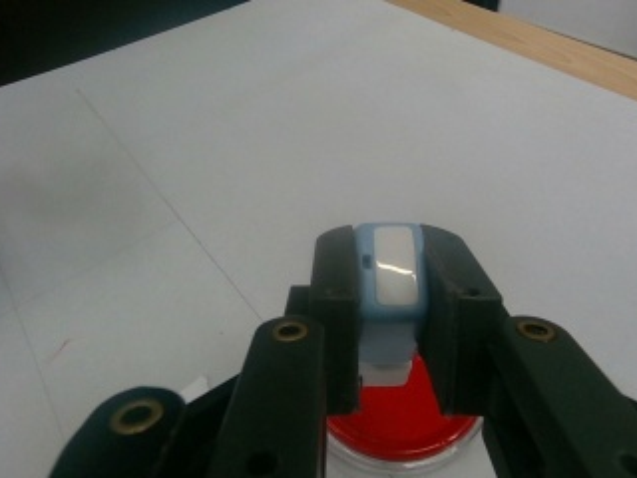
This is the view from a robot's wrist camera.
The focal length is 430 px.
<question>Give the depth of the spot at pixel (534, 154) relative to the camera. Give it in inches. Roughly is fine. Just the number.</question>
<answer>10</answer>
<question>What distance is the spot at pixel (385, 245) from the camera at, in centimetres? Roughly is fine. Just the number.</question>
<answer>8</answer>
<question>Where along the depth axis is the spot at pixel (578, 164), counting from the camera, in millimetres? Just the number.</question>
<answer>256</answer>
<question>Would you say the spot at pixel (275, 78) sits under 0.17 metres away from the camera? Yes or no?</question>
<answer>no</answer>
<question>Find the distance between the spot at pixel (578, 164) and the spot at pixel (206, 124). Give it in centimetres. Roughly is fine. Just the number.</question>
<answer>25</answer>
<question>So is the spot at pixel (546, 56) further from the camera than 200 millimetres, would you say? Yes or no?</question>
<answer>yes</answer>
